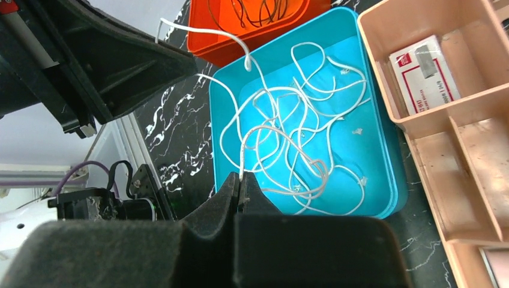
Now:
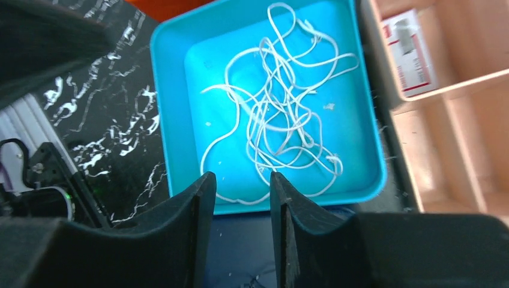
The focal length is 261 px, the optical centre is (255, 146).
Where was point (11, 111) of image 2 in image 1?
[126, 140]
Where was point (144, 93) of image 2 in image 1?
[209, 124]
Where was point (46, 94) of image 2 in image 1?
[147, 128]
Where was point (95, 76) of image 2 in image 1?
[177, 113]
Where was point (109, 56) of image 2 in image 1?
[187, 97]
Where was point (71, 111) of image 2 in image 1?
[160, 140]
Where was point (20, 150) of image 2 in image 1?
[127, 169]
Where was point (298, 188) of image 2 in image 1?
[328, 208]
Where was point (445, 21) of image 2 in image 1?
[469, 42]
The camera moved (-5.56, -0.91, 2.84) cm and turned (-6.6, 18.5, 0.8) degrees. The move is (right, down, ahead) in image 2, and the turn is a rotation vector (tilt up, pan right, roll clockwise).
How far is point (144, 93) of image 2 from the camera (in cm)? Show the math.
Same point in image 1: (209, 124)
Lens distortion: small
With the camera's turn undone = (209, 124) rotated by (6.6, -18.5, -0.8) degrees = (111, 90)
Disparity in x = 111 - 144 = -33 px
Pixels from centre = 111 - 255 = -144 px
Depth = (focal length * move right - pixels from centre * move ahead) / disparity = (261 * (-5.56) - (-144) * 2.84) / (-33) = (-1451.16 - (-408.96)) / (-33) = -1042.2 / (-33) = 31.6 cm
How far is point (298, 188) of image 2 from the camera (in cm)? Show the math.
Same point in image 1: (328, 208)
Lens distortion: small
With the camera's turn undone = (328, 208) rotated by (6.6, -18.5, -0.8) degrees = (242, 175)
Disparity in x = 242 - 298 = -56 px
Pixels from centre = 242 - 255 = -13 px
Depth = (focal length * move right - pixels from centre * move ahead) / disparity = (261 * (-5.56) - (-13) * 2.84) / (-56) = (-1451.16 - (-36.92)) / (-56) = -1414.24 / (-56) = 25.3 cm
